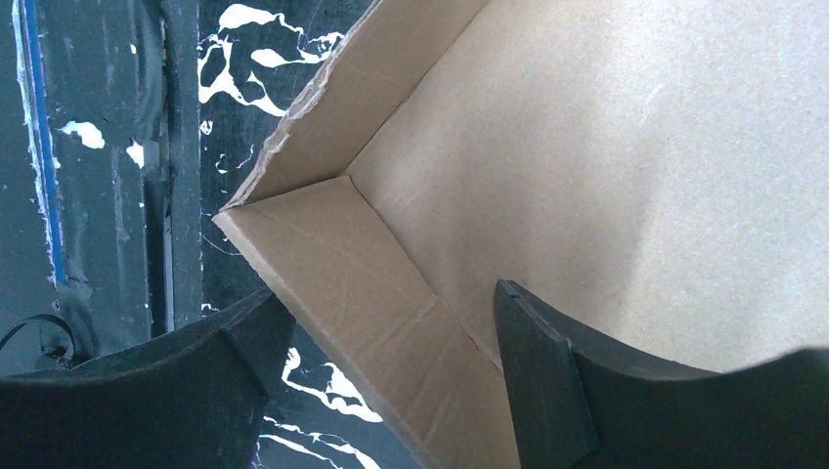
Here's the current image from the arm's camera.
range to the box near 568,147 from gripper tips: 7.6 cm.
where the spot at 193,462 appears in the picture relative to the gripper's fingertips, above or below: Below.
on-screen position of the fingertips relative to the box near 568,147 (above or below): Below.
